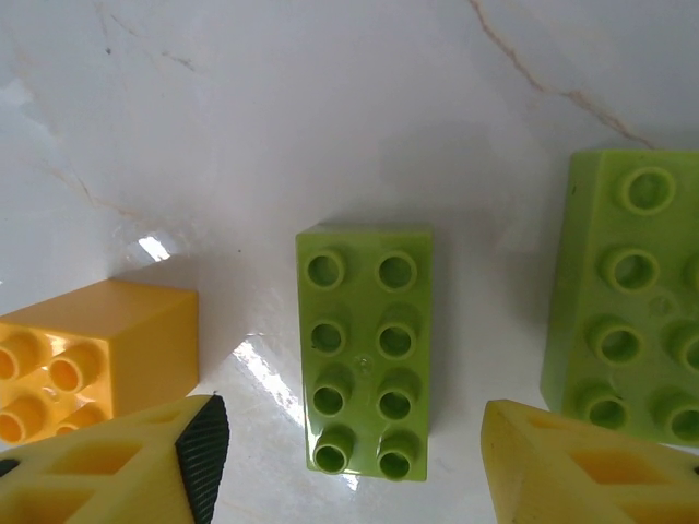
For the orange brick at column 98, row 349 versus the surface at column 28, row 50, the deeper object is the surface at column 28, row 50.
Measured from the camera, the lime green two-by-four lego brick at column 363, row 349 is 10.4 centimetres away.
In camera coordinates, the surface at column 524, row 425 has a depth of 7.6 centimetres.
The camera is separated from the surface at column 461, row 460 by 12.6 centimetres.
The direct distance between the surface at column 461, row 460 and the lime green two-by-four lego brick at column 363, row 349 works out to 5.2 centimetres.
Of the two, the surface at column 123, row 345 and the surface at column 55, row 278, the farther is the surface at column 55, row 278.
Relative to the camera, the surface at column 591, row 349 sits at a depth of 9.4 centimetres.
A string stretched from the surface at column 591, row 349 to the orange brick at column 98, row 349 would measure 10.9 centimetres.
